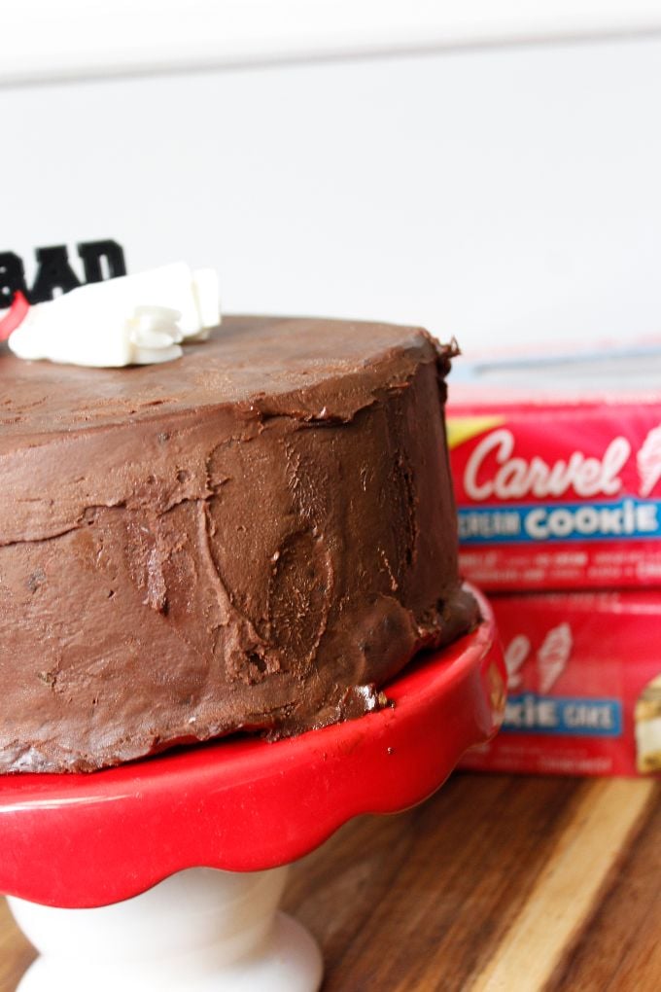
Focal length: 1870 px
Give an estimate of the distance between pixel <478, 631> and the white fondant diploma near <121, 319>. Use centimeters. Roughly 13.1 cm
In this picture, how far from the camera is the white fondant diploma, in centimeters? Roughly 50.8 cm
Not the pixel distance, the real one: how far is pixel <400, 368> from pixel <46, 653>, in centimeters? Roughly 12.1 cm
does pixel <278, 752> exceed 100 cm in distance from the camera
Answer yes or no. No
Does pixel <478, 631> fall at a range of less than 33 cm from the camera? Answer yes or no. No
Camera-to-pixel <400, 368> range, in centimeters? Roughly 49.6 cm
